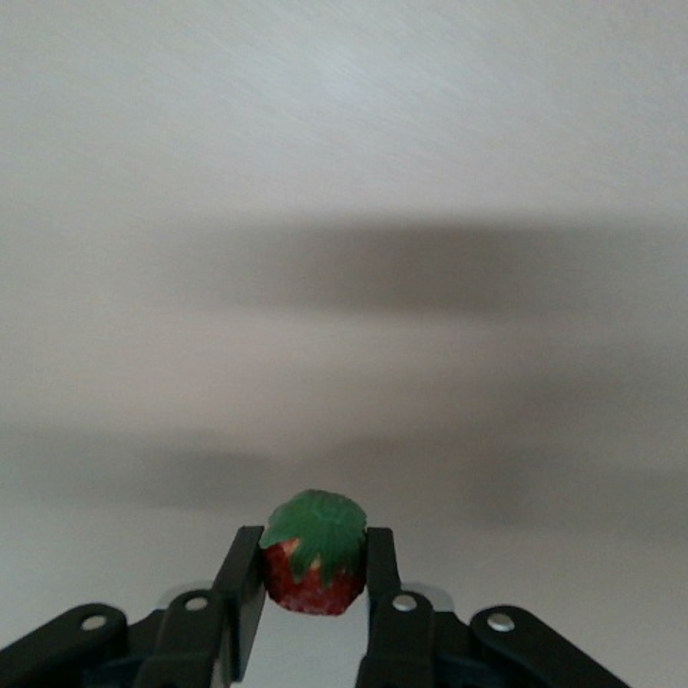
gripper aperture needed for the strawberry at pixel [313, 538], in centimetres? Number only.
2.7
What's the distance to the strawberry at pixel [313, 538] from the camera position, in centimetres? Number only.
14.4
